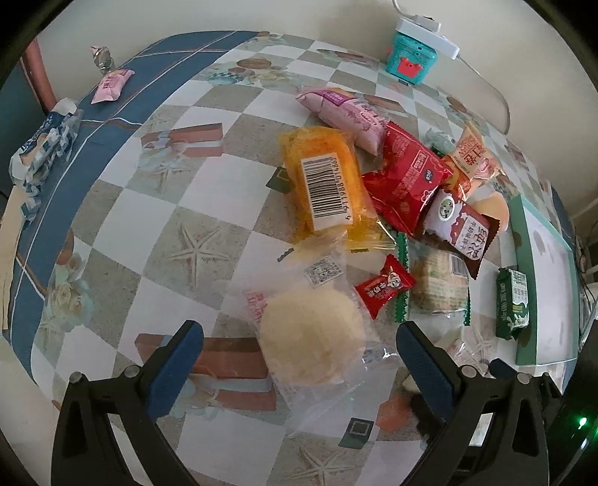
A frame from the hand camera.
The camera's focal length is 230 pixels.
Query: Work out how far the small red sweet at (385, 284) is from the camera's viewpoint. (Unit: centimeters) Tell me briefly.
Result: Depth: 14.7 cm.
Query: Work out how far the point at (129, 141) is from the camera's viewpoint. (Unit: centimeters) Tell me briefly.
Result: Depth: 17.6 cm.
Query: Work out how far the point at (105, 283) is from the camera's viewpoint. (Unit: centimeters) Tell me briefly.
Result: Depth: 13.2 cm.
Query: Work out how far the orange packet at (325, 187) is from the camera's viewpoint. (Unit: centimeters) Tell me briefly.
Result: Depth: 13.6 cm.
Query: Work out how far the point at (245, 300) is from the camera's viewpoint. (Unit: centimeters) Tell me briefly.
Result: Depth: 14.6 cm.
Query: Work out how far the point at (140, 295) is from the camera's viewpoint. (Unit: centimeters) Tell me briefly.
Result: Depth: 13.5 cm.
Query: Checking: how far is the small red sweet at (385, 284) from the point at (140, 295) in centimeters? Tell me briefly.
Result: It comes to 17.2 cm.
